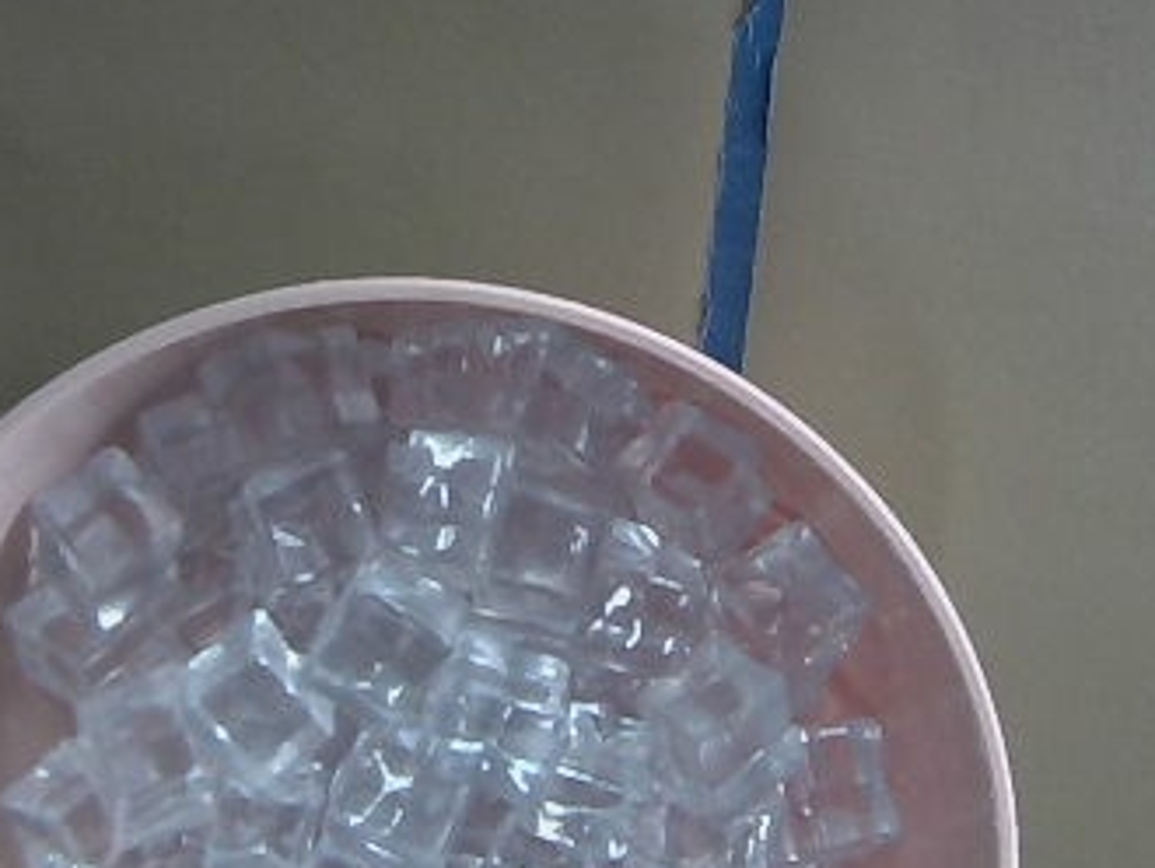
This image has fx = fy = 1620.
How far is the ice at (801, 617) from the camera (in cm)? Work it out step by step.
True size ≈ 2.7 cm
Endpoints: (749, 553), (838, 661)
Size in the image = √((838 - 749)² + (661 - 553)²) = 140 px
Depth = focal length · true size / size in the image = 1620 · 2.7 / 140 = 31.2 cm
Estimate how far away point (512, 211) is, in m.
0.36
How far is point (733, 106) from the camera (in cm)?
35.4
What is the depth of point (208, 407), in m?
0.30
